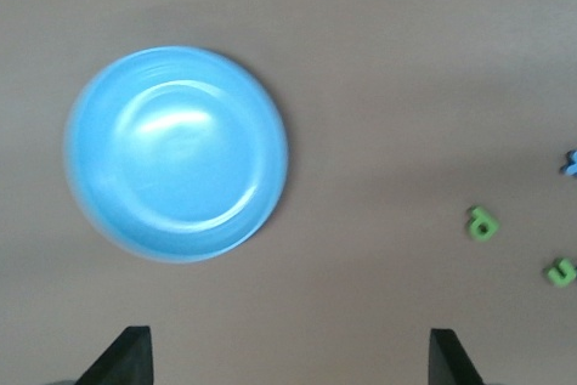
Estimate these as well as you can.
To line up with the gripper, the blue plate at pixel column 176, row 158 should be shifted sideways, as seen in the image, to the right.
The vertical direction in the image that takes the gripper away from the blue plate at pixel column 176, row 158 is down.
